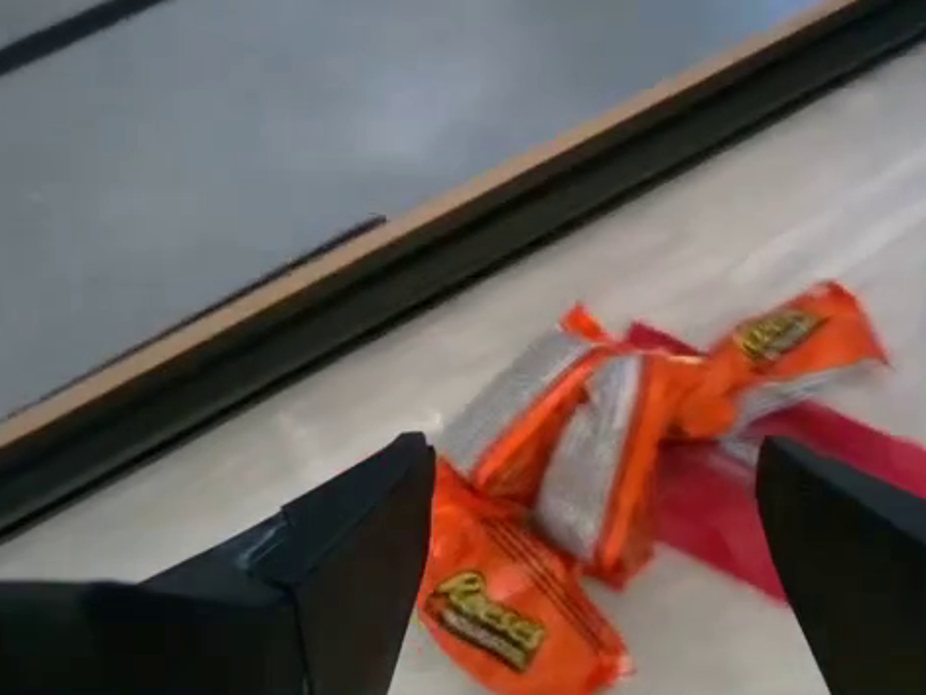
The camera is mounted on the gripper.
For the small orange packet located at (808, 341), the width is 2.7 cm.
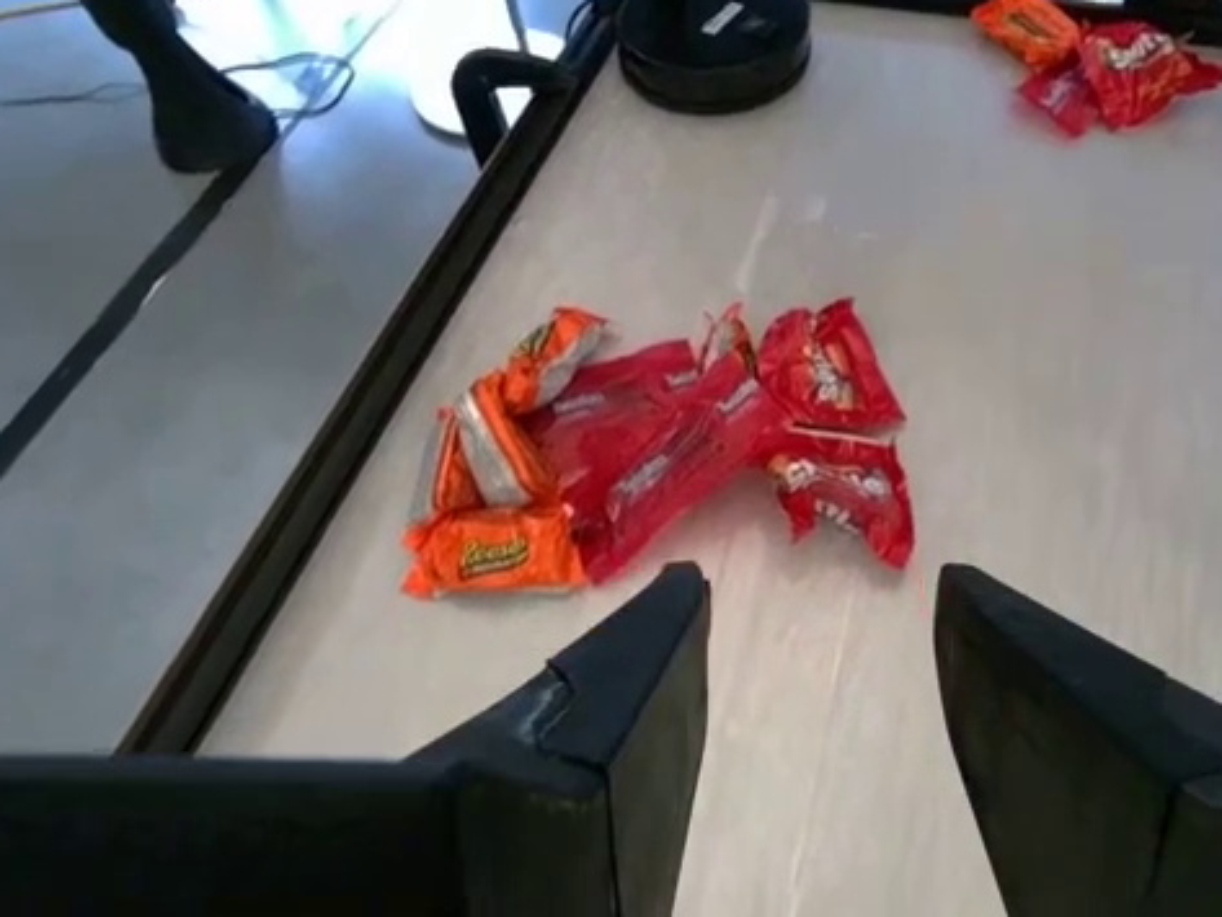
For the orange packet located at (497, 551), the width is 3.6 cm.
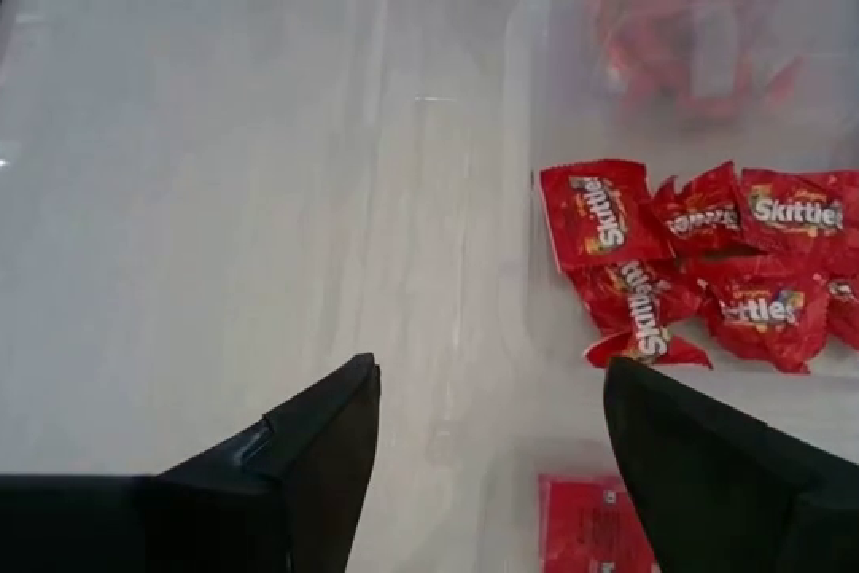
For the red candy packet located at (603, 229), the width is 6.4 cm.
